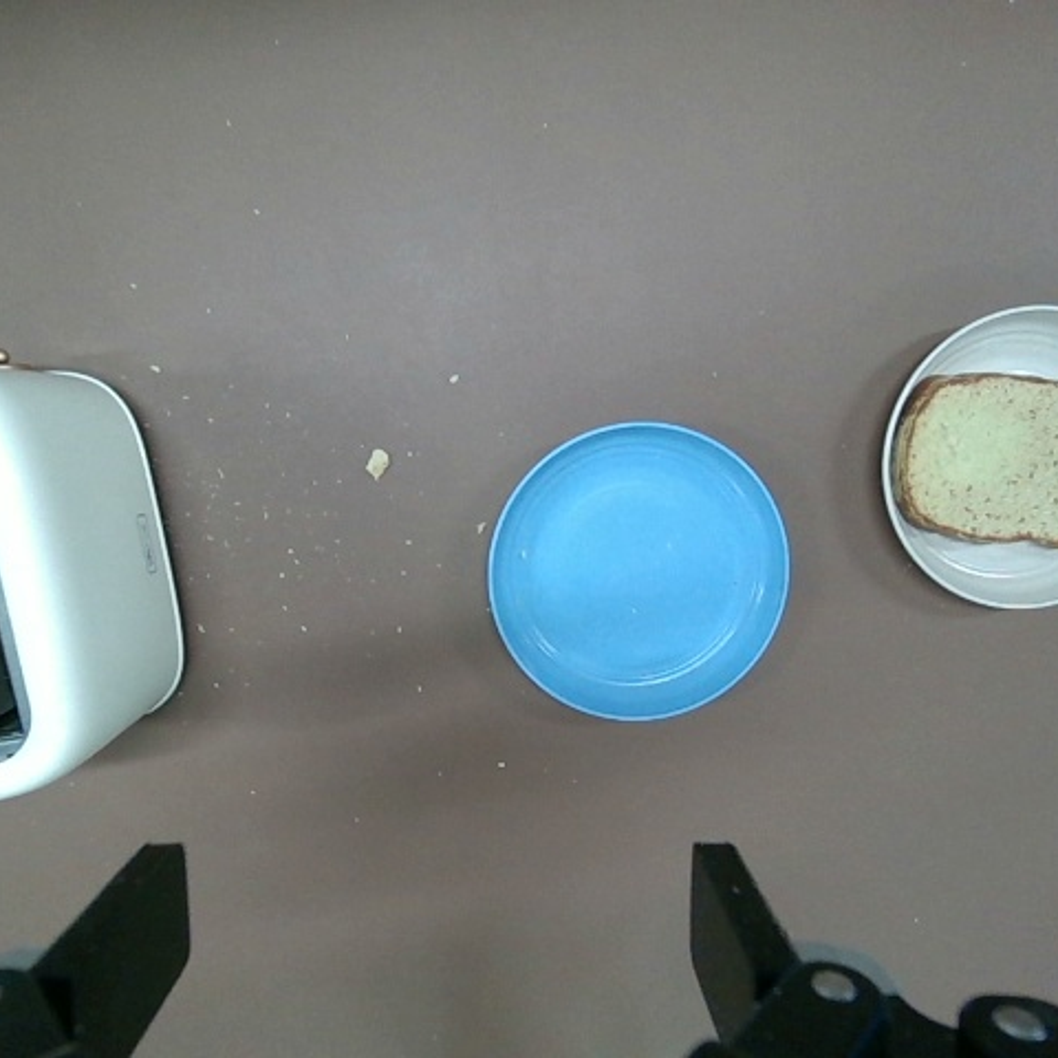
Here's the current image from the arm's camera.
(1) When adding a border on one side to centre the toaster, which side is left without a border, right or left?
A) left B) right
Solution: B) right
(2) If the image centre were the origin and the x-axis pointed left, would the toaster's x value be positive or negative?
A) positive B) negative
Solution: A) positive
